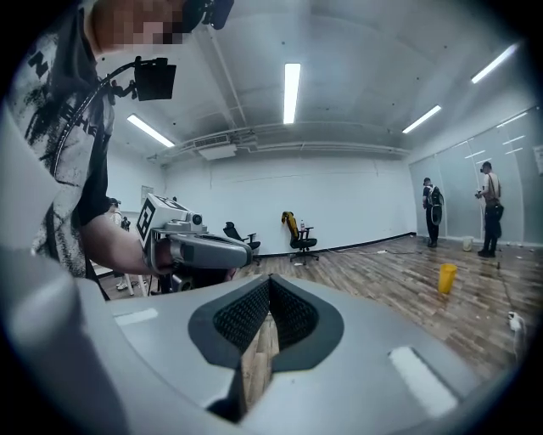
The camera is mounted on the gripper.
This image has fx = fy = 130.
[request] Depth reading at the point at (173,121)?
[reply] 2.21 m from the camera.
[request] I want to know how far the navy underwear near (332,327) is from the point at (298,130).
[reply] I can't spot any navy underwear.
